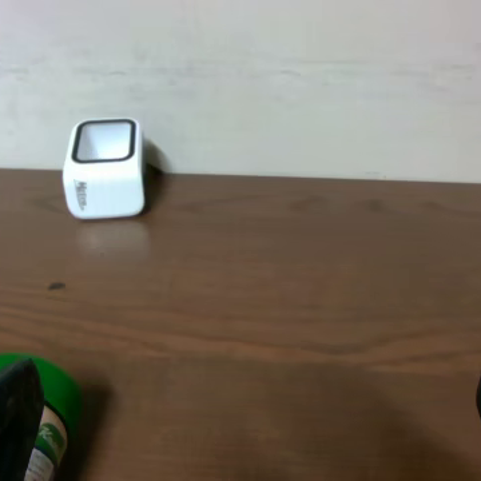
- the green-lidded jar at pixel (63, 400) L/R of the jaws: Left.
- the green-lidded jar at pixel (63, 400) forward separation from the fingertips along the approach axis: 10.6 cm.
